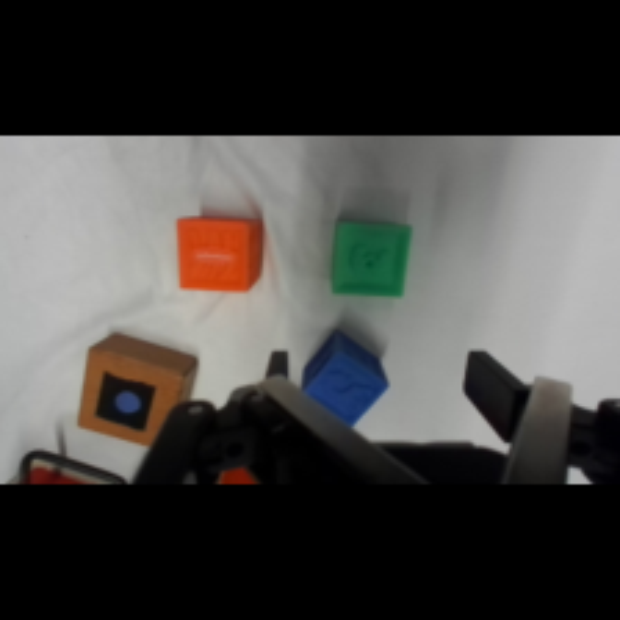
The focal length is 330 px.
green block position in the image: 369,258
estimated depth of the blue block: 284 millimeters
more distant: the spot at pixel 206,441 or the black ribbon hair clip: can't see any black ribbon hair clip
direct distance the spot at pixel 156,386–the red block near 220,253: 142 millimeters
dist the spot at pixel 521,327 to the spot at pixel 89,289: 414 millimeters
